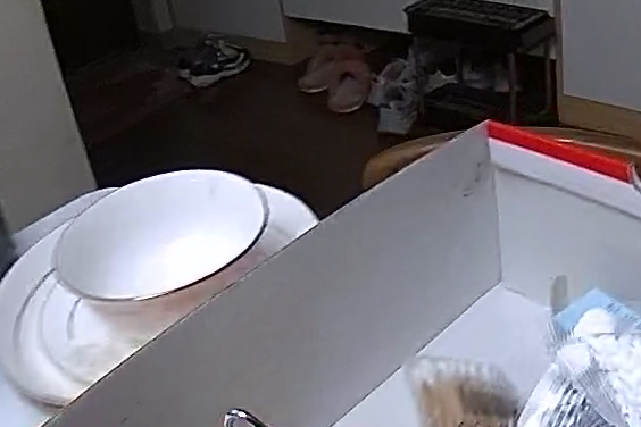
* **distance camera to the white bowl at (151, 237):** 45 centimeters
